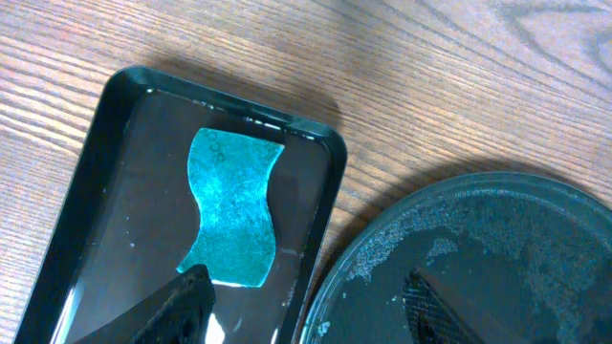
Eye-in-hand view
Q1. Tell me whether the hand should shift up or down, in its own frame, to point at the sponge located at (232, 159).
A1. down

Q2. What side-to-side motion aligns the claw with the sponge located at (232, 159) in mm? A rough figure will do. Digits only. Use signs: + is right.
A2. -58

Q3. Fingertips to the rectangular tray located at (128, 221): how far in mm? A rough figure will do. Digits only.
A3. 220

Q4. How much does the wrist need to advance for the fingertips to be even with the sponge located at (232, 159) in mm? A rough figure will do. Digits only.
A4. 150

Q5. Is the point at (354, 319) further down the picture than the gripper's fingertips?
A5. yes

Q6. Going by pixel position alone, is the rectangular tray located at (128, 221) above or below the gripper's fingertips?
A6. above

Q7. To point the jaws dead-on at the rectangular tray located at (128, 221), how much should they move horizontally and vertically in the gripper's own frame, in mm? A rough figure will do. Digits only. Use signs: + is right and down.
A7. [-149, 77]

